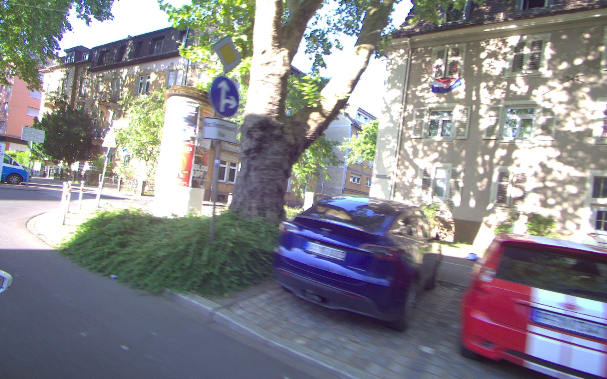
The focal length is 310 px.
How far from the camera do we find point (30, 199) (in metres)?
12.9

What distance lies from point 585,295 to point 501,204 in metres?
13.0

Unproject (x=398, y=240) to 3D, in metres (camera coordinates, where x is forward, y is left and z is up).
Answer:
(3.72, -1.12, -0.49)

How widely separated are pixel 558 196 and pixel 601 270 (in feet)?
42.4

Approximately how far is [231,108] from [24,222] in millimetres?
6957

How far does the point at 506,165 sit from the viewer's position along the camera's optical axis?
558 inches

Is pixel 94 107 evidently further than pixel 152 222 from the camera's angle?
Yes

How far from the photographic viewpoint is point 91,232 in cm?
562

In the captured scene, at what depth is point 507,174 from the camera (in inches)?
550

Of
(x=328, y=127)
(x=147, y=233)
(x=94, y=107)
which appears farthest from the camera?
(x=94, y=107)

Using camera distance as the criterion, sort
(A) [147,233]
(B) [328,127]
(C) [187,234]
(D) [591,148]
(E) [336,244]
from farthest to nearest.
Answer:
1. (D) [591,148]
2. (B) [328,127]
3. (A) [147,233]
4. (C) [187,234]
5. (E) [336,244]

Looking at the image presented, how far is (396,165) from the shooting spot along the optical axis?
16608 mm

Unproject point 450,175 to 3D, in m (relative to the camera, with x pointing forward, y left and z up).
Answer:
(15.27, -7.12, 1.08)

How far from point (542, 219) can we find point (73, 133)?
36395mm

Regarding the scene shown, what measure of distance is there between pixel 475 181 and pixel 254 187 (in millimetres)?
12431

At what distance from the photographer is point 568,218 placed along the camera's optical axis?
42.5 ft

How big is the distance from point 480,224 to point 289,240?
13389 mm

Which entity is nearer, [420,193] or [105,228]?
[105,228]

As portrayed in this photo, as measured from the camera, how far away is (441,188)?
15.9m

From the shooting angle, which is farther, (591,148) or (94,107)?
(94,107)

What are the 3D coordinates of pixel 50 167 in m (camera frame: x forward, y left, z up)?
(35.09, 28.64, 3.33)

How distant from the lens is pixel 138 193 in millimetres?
24727

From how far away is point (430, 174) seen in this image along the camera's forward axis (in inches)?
624
